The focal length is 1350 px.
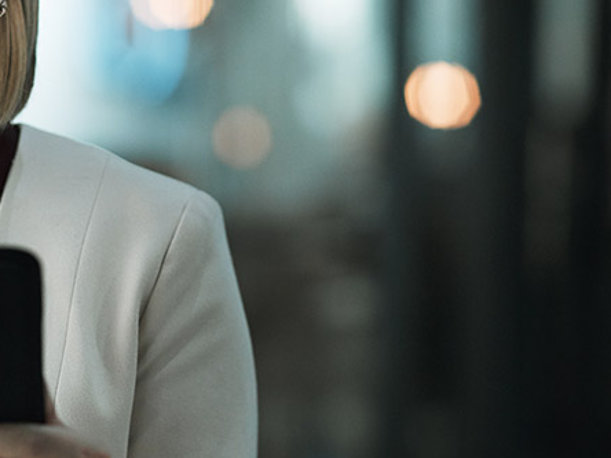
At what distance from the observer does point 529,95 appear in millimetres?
4291

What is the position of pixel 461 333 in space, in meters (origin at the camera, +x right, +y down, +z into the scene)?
(0.50, 0.33, 4.38)

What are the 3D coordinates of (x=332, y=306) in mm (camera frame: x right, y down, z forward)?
(86, 251, 4436)

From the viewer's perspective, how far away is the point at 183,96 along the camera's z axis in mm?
4224

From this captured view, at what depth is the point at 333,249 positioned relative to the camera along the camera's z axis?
440 cm

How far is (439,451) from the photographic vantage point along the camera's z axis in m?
4.47

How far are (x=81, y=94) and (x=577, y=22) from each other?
1565 millimetres

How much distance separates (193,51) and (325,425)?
1.30 metres

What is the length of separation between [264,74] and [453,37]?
1.98ft

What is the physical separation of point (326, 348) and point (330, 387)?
131 millimetres

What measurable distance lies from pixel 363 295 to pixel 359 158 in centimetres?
44

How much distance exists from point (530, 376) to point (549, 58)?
1.00m

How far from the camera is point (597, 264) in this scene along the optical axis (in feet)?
14.3

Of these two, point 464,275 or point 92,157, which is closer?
point 92,157

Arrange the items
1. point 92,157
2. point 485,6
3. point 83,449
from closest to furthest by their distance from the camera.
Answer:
1. point 83,449
2. point 92,157
3. point 485,6

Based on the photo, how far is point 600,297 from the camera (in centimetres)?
437

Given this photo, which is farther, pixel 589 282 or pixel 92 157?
pixel 589 282

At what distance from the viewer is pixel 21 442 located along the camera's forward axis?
0.68 m

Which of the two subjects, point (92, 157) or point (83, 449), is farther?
point (92, 157)

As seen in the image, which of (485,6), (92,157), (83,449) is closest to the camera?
(83,449)

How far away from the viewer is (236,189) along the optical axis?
4.35 metres

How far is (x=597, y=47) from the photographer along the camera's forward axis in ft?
14.0

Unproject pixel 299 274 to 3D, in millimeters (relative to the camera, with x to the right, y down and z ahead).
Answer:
(-21, 148, 4431)
